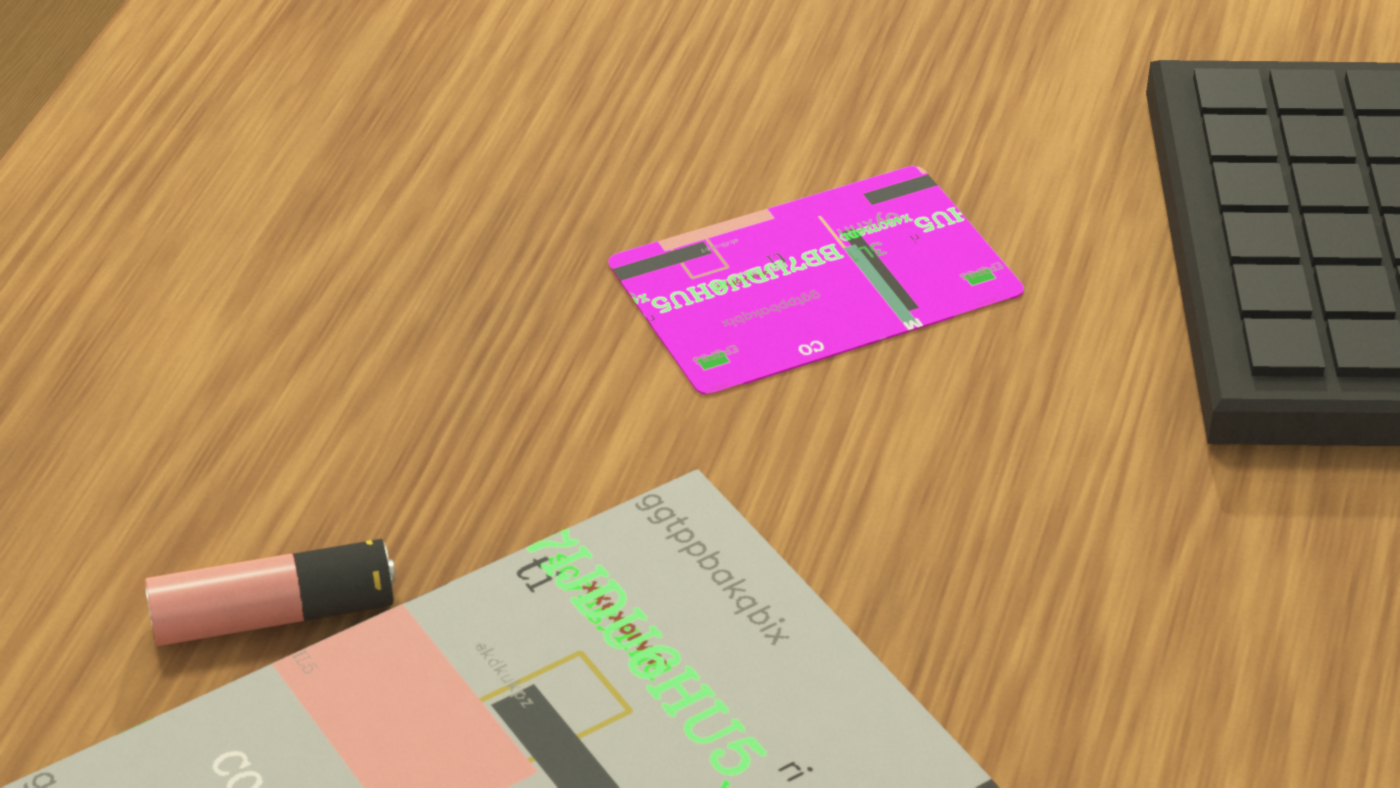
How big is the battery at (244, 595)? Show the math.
Actual size ≈ 5.0 cm
Edges: (150, 612), (394, 570)
Size in the image = √((394 - 150)² + (612 - 570)²) = 248 px
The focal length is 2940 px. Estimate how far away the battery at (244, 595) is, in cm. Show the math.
Distance = focal length × actual size / size in the image = 2940 × 5.0 / 248 = 59.3 cm
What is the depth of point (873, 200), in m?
0.72
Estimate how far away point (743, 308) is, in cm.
69.1
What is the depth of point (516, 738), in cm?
55.6
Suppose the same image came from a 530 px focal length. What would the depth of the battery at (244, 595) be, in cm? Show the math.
Distance = focal length × actual size / size in the image = 530 × 5.0 / 248 = 10.7 cm
